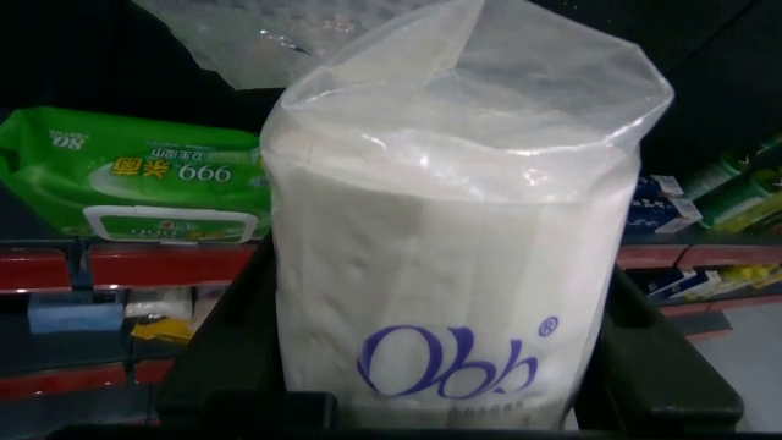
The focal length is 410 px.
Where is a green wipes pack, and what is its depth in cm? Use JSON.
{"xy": [126, 179], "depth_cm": 27.3}
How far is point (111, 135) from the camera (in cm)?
28.4
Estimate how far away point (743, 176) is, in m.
0.686
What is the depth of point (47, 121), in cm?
27.1
